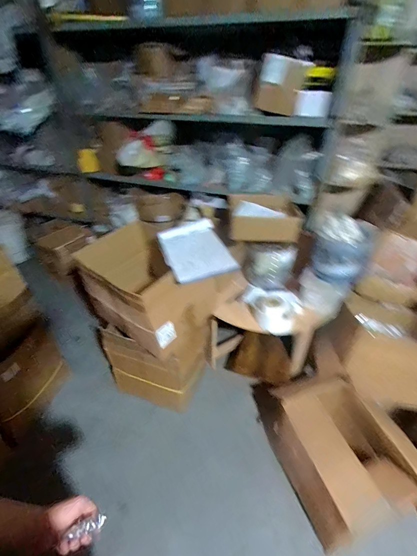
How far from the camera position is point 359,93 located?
124.5cm

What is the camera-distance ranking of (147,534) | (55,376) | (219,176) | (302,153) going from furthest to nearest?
(219,176) → (302,153) → (55,376) → (147,534)

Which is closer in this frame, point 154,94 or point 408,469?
point 408,469

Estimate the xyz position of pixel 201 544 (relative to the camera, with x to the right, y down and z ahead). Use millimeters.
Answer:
(-25, 1003, 1059)

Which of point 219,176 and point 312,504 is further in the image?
point 219,176

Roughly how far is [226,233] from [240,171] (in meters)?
0.525

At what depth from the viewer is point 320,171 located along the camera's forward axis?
4.822 ft

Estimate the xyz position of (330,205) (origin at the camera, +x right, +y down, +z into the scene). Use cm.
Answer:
(70.3, -42.0, 162.7)

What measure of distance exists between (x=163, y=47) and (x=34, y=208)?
4.792 feet

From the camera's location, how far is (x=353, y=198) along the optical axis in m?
1.605

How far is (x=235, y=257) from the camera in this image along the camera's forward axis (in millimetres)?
1365

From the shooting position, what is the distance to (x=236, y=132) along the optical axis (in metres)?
1.548

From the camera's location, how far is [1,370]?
43.43 inches

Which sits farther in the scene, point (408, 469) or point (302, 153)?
point (302, 153)

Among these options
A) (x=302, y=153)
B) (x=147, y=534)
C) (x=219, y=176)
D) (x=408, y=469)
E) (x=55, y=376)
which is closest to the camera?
(x=408, y=469)

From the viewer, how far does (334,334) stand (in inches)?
51.93

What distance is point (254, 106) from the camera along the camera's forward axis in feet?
4.627

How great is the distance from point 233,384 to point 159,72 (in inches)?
64.69

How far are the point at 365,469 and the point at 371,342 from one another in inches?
24.94

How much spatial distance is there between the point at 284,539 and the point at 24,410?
1.164 m

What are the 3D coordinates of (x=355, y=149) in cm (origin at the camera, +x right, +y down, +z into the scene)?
(73.7, -64.4, 141.6)

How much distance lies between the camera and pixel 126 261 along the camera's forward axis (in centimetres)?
137.0

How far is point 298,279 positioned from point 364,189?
0.733m
